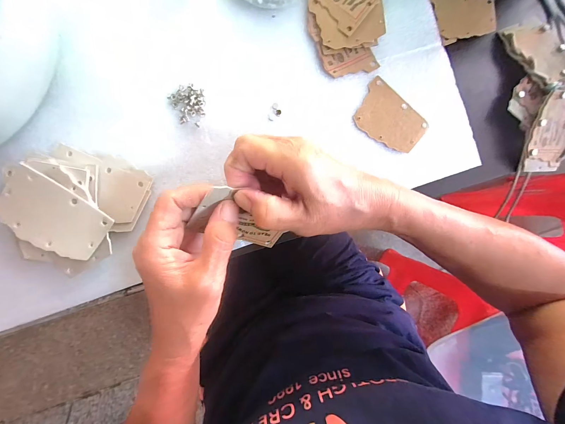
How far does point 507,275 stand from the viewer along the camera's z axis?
0.738 feet

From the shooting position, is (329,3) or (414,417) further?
(329,3)

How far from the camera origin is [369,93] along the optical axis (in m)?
0.273

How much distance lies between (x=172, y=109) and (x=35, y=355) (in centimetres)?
116.9

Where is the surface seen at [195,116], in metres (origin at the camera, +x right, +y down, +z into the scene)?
(-0.086, -0.094, 0.252)

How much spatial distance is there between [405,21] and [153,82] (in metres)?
0.276

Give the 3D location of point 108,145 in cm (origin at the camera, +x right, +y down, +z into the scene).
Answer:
(-16.5, -6.3, 24.5)

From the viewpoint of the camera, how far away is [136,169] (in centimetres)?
24.3

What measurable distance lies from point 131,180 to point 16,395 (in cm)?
123.0

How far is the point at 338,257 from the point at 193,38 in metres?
0.349

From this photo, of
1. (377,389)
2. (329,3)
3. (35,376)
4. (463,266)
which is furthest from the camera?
(35,376)

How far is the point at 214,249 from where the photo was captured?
0.182 metres

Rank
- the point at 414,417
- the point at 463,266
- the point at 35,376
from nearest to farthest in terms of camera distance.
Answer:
the point at 414,417
the point at 463,266
the point at 35,376

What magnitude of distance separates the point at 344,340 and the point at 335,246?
0.156 meters

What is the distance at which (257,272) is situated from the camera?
44.0cm

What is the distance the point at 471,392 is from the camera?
56.6 cm

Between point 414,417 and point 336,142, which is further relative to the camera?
point 336,142

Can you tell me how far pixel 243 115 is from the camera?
261 mm

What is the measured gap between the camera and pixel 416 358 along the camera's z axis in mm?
295

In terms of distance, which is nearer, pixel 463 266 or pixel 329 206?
pixel 329 206

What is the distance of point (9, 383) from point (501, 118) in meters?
1.522

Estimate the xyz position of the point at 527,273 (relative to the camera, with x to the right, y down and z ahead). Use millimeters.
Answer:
(210, 53, 220)

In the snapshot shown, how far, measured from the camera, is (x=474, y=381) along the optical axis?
1.831 feet
